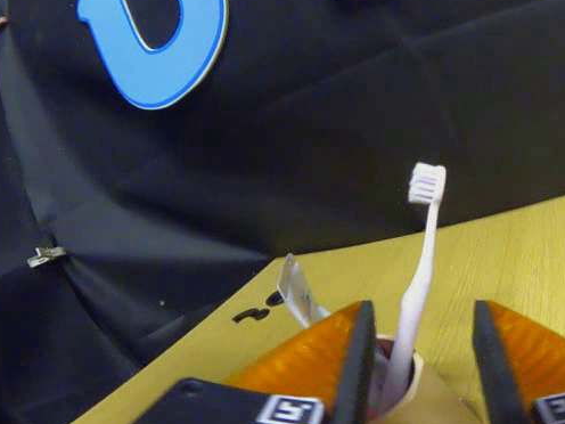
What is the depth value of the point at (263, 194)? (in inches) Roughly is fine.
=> 22
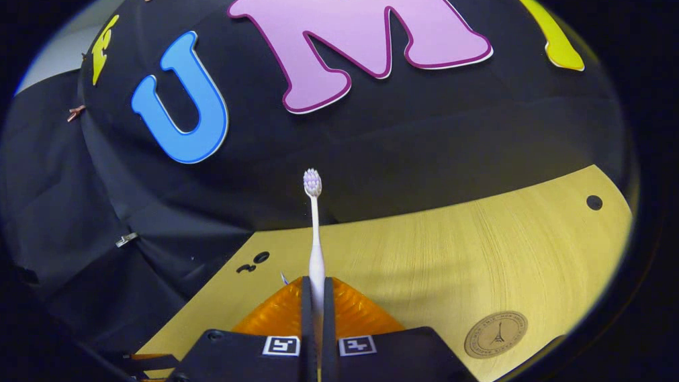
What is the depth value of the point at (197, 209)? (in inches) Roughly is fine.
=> 22
